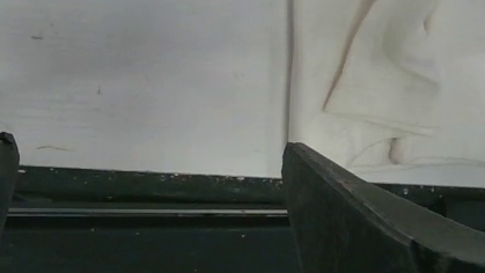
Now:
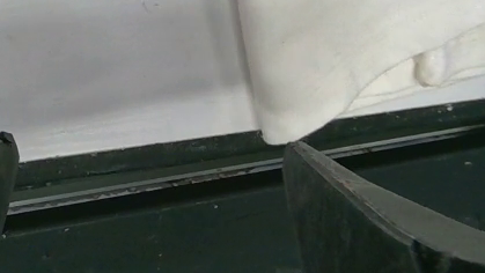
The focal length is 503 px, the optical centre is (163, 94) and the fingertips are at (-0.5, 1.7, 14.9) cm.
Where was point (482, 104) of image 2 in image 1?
[427, 193]
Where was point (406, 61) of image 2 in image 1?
[386, 142]
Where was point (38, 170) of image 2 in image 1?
[124, 182]
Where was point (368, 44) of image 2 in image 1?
[366, 120]
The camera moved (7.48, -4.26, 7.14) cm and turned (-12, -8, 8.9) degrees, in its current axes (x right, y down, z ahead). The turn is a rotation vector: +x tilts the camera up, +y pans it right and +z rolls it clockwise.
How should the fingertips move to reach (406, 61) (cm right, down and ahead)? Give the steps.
Match in image 1: (386, 142)
Lens distortion: small
With the camera's turn undone = (386, 142) rotated by (12, 8, -8.9) degrees = (476, -8)
Disparity in x = 476 - 406 = 70 px
Pixels from centre = 476 - 163 = 313 px
Depth = (focal length × move right - pixels from centre × move ahead) / disparity = (503 × 7.48 - 313 × 7.14) / 70 = (3762.44 - 2234.82) / 70 = 1527.62 / 70 = 21.8 cm
Right of the camera = (x - centre x) × depth / focal length = (406 - 163) × 21.8 / 503 = 10.5 cm
Down from the camera = (y - centre y) × depth / focal length = (61 - 94) × 21.8 / 503 = -1.4 cm
From the fingertips = (right, down, depth) - fingertips = (10.5, -1.4, 21.8) - (-0.5, 1.7, 14.9) = (11.0, -3.1, 6.9) cm
Between the fingers? no
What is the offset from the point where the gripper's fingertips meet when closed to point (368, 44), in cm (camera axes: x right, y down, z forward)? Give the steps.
Match in image 1: (366, 120)
Lens distortion: small
With the camera's turn undone = (366, 120) rotated by (12, 8, -8.9) degrees = (451, -28)
Disparity in x = 451 - 368 = 83 px
Pixels from centre = 451 - 163 = 288 px
Depth = (focal length × move right - pixels from centre × move ahead) / disparity = (503 × 7.48 - 288 × 7.14) / 83 = (3762.44 - 2056.32) / 83 = 1706.12 / 83 = 20.6 cm
Right of the camera = (x - centre x) × depth / focal length = (368 - 163) × 20.6 / 503 = 8.4 cm
Down from the camera = (y - centre y) × depth / focal length = (44 - 94) × 20.6 / 503 = -2.0 cm
From the fingertips = (right, down, depth) - fingertips = (8.4, -2.0, 20.6) - (-0.5, 1.7, 14.9) = (8.9, -3.7, 5.7) cm
Between the fingers? no
